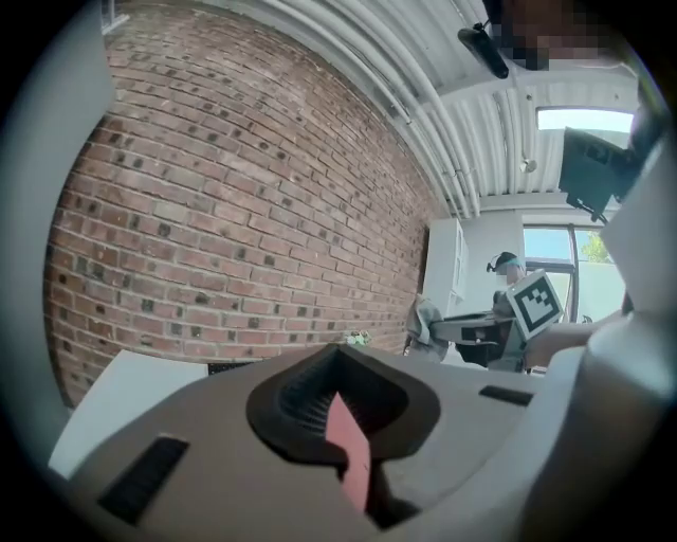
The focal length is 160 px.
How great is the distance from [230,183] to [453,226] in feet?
5.40

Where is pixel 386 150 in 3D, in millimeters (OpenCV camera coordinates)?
(381, -875, 1008)

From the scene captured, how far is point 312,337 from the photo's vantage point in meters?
0.69

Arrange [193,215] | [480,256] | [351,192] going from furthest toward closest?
[480,256], [351,192], [193,215]

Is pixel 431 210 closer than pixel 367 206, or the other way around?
pixel 367 206

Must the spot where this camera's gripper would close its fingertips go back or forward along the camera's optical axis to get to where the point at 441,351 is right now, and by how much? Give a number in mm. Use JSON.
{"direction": "forward", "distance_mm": 95}

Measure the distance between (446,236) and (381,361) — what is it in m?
1.59

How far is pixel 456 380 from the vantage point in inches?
2.10

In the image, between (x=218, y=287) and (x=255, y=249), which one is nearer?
(x=218, y=287)

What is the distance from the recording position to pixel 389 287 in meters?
1.09

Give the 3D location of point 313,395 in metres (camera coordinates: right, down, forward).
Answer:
(-0.013, 0.074, 0.076)

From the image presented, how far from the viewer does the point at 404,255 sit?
1.21 m

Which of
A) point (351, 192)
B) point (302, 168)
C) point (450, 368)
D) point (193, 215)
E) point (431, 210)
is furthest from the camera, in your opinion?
point (431, 210)

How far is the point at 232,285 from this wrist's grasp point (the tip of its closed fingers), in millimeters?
511

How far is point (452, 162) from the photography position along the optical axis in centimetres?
127.4

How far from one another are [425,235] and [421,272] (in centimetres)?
39.4

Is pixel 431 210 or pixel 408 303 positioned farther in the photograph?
pixel 431 210

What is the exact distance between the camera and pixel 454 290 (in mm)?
1218

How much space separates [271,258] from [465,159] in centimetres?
194.7

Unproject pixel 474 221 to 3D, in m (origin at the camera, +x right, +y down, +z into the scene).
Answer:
(2.279, -0.750, 2.076)

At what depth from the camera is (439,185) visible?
173.6cm

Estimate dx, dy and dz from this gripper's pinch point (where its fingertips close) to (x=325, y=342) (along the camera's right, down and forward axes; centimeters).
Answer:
(-6.0, 31.7, 63.0)

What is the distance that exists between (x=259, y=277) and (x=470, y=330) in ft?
1.94

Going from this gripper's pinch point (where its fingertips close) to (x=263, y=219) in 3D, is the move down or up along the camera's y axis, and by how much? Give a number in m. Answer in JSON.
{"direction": "up", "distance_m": 0.225}

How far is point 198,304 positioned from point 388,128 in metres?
1.68

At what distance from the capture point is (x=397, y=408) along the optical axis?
0.181ft

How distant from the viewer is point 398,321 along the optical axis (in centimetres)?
120.3
